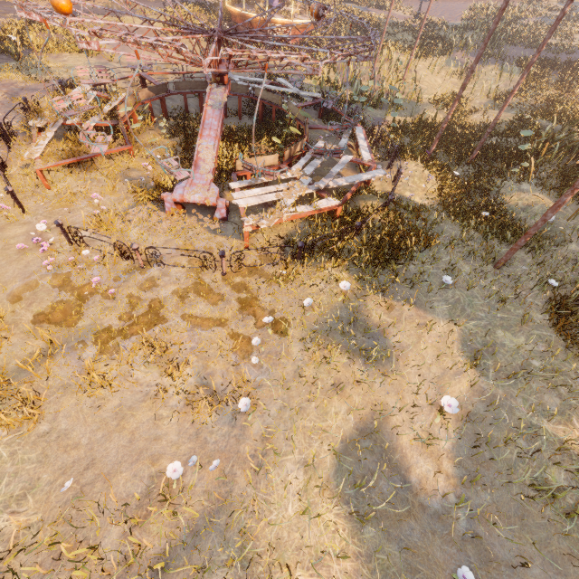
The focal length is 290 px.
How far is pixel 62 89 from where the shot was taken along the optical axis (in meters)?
11.9

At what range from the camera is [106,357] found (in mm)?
5719

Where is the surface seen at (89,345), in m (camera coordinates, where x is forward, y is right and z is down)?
(5.79, -4.00, 1.11)

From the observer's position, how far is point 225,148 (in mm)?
10625

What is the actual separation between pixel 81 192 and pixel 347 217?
797cm

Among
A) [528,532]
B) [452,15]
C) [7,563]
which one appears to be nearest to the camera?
[7,563]

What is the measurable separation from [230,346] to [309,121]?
12642 mm

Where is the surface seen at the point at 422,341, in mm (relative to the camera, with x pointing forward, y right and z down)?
(6492, 2972, 1167)

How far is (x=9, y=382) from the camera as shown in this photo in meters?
5.31

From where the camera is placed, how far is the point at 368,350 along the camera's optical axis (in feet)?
20.7

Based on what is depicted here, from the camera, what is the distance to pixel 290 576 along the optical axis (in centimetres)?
354

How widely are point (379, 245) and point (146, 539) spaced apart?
26.3ft

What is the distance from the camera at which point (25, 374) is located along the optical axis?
540 centimetres

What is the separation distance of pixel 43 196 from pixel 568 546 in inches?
530

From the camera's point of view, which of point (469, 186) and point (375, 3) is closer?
point (469, 186)

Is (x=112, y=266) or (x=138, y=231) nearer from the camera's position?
(x=112, y=266)

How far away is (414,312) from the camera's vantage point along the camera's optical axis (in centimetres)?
693

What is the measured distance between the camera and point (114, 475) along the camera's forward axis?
4645mm

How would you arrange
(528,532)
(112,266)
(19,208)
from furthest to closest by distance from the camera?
(19,208) > (112,266) > (528,532)

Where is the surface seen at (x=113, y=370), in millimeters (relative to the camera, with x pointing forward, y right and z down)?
(5590, -3398, 1563)

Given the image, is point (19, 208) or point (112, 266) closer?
point (112, 266)

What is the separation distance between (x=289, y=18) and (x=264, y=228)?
24.4 metres

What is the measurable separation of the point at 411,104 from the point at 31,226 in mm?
20064
